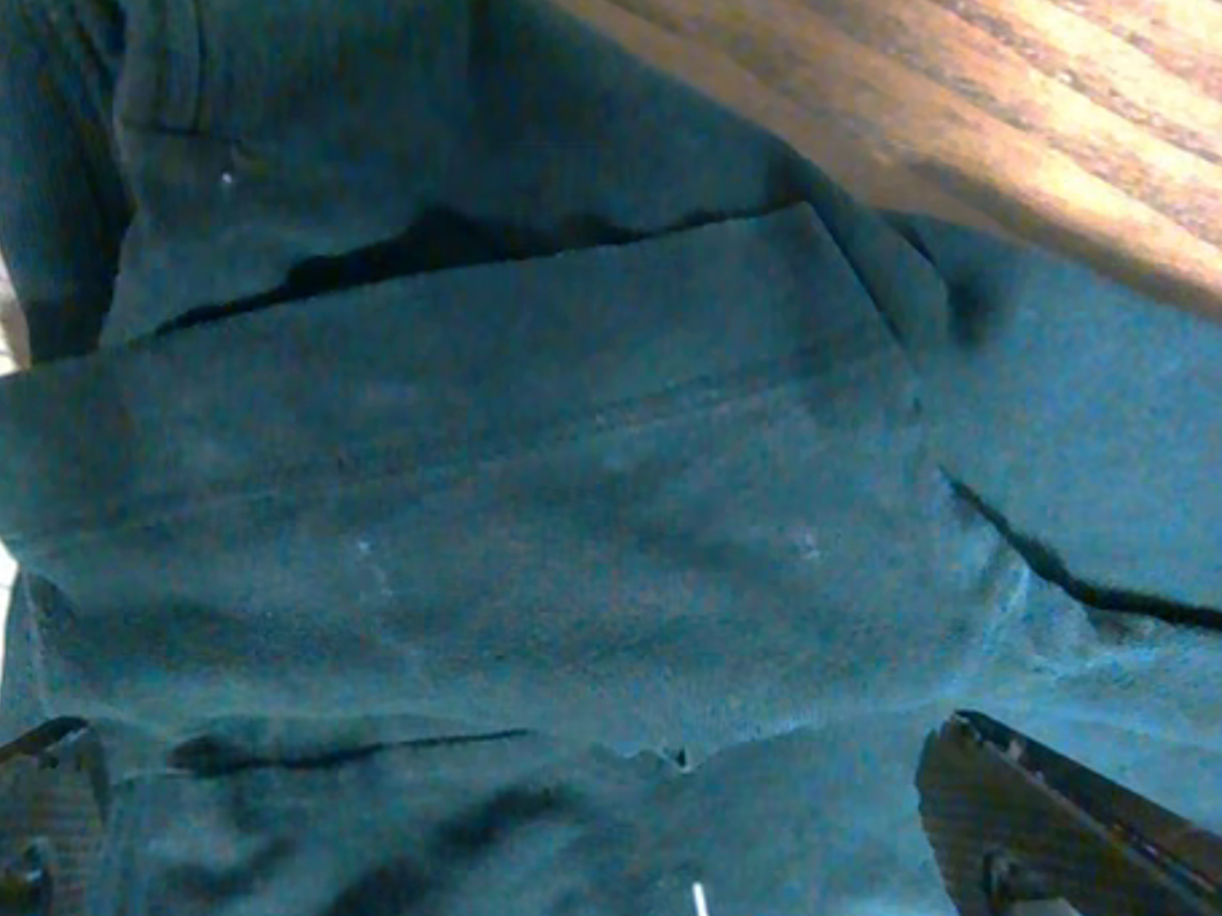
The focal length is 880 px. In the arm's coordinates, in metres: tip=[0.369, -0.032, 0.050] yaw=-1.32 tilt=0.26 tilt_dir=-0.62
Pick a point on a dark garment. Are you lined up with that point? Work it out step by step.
Dark garment: pixel (554, 468)
Going straight down, the gripper lands at: (443, 552)
Error right in the picture: about 0.019 m
Error up in the picture: about 0.015 m
Picture right, in the arm's axes = (cos(yaw), sin(yaw)) = (cos(-1.32), sin(-1.32)) = (0.248, -0.969)
Picture up, in the arm's axes = (-sin(yaw), cos(yaw)) = (0.969, 0.248)
Move = error right * picture right + error up * picture up = 0.019 * (0.248, -0.969) + 0.015 * (0.969, 0.248) = (0.019, -0.015) m
New position = tip + move = (0.369, -0.032) + (0.019, -0.015) = (0.388, -0.047) m
Length of the move = sqrt(0.019^2 + (-0.015)^2) = 0.024 m
Lined up (within 0.02 m)? 0.024 >= 0.02, so no
